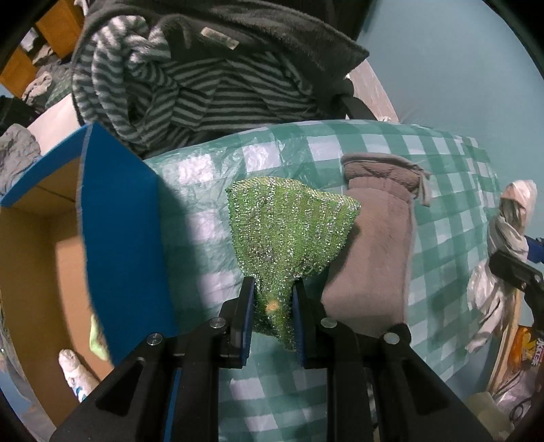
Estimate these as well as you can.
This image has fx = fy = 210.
Seen from the camera, the folded brown-grey towel at 374,245 lies at a depth of 147 mm.
distance from the glittery green scrubbing cloth at 289,224 to the green-checked tablecloth at 442,190 is roughly 250 mm
The 3D distance between the point at 264,325 and the folded brown-grey towel at 374,245 comes to 101 mm.
The camera's distance to the point at 245,94 is greater than its distance to the green-checked tablecloth at 442,190 by 123 mm.
Judging by eye, the glittery green scrubbing cloth at 289,224 is 116 mm from the camera.
Along the camera's viewing axis, the point at 231,350 is 67 mm out.
Measured in 3D, the distance from the point at 442,227 to the point at 225,336 is 277 mm.
